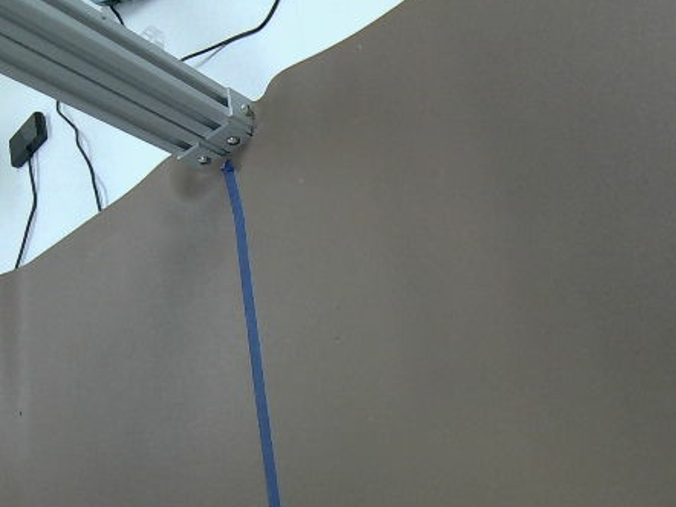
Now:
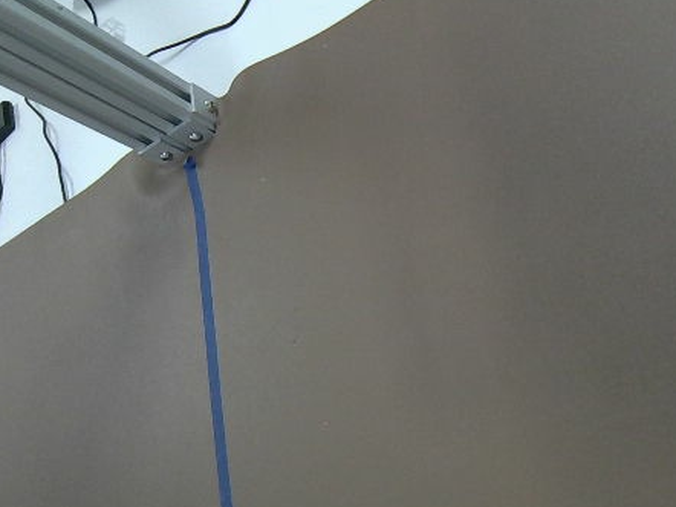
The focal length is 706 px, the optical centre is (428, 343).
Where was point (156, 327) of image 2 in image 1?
[199, 328]
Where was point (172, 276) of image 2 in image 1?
[213, 278]
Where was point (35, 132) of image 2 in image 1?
[69, 142]
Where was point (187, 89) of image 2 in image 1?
[224, 93]
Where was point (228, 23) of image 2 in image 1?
[257, 28]
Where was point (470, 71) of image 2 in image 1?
[506, 67]
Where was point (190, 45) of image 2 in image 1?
[220, 50]
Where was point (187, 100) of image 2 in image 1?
[224, 104]
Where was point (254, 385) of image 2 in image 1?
[298, 382]
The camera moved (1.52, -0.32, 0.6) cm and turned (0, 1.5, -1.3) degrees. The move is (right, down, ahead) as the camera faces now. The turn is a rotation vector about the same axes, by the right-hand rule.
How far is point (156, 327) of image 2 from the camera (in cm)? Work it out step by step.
Same point in image 1: (199, 328)
Lens distortion: small
Without the rotation = (199, 328) rotated by (0, -1.5, 1.3) degrees = (179, 322)
Disparity in x = 179 - 156 = 23 px
Pixels from centre = 179 - 428 = -249 px
Depth = (focal length × move right - pixels from centre × move ahead) / disparity = (706 × 1.52 - (-249) × 0.6) / 23 = (1073.12 - (-149.4)) / 23 = 1222.52 / 23 = 53.2 cm
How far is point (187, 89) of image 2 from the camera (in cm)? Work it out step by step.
Same point in image 1: (224, 93)
Lens distortion: small
Without the rotation = (224, 93) rotated by (0, -1.5, 1.3) degrees = (210, 86)
Disparity in x = 210 - 187 = 23 px
Pixels from centre = 210 - 428 = -218 px
Depth = (focal length × move right - pixels from centre × move ahead) / disparity = (706 × 1.52 - (-218) × 0.6) / 23 = (1073.12 - (-130.8)) / 23 = 1203.92 / 23 = 52.3 cm
